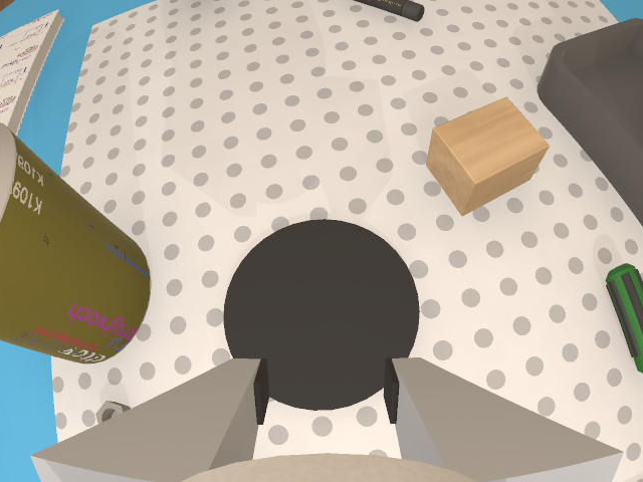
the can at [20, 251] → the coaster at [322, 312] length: 12 centimeters.
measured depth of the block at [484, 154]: 17 centimeters.
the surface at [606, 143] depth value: 19 centimeters.
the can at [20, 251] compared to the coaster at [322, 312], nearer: The can.
